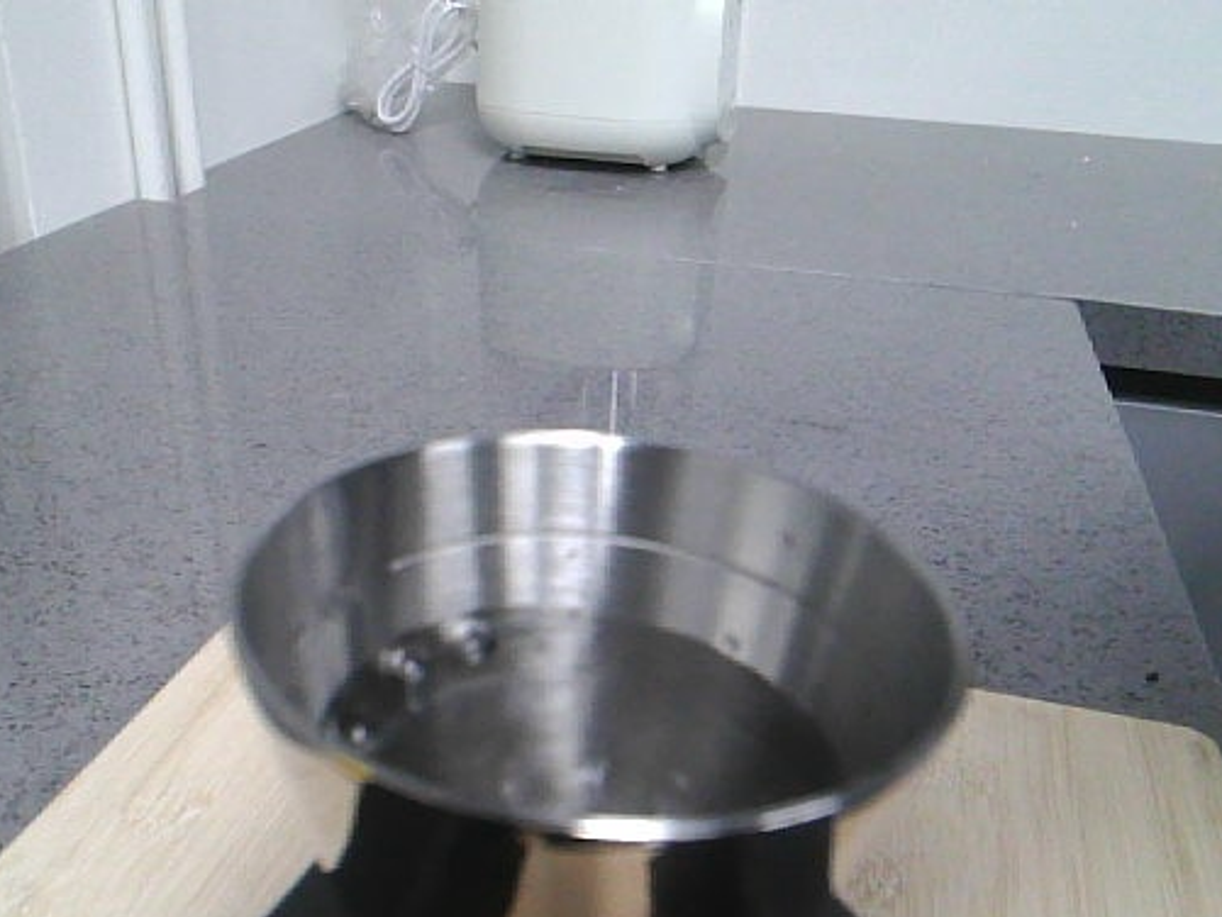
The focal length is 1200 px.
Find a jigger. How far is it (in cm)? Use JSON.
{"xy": [598, 669], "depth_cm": 9.9}
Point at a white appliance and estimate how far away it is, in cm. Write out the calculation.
Location: (584, 79)
Opposite edges: (479, 84), (735, 84)
Apparent size = 735 - 479 = 256 px
Actual size ≈ 21.0 cm
Distance from the camera = focal length * actual size / apparent size = 1200 * 21.0 / 256 = 98.4 cm
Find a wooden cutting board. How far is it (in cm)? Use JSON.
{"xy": [1059, 871], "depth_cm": 28.1}
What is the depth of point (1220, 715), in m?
0.37
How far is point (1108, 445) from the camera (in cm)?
54.8
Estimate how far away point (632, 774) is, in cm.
9.7
